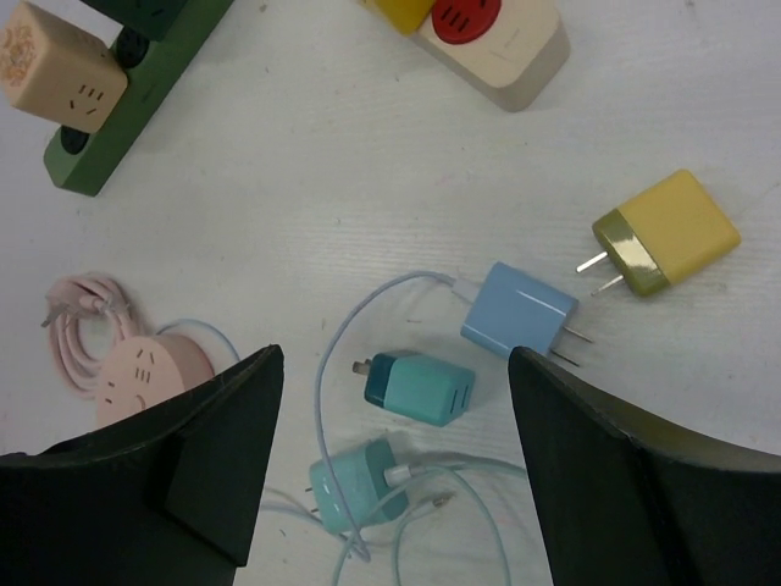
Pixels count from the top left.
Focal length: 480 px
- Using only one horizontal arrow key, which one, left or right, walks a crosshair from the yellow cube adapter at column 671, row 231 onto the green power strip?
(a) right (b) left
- (b) left
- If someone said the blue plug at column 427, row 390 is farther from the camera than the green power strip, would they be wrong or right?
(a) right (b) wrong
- (b) wrong
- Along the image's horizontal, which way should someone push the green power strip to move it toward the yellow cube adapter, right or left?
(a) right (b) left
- (a) right
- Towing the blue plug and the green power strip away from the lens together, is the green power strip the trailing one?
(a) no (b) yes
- (a) no
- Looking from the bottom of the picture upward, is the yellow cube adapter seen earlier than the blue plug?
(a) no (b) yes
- (a) no
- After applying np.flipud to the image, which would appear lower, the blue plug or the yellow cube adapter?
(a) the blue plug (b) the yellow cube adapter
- (b) the yellow cube adapter
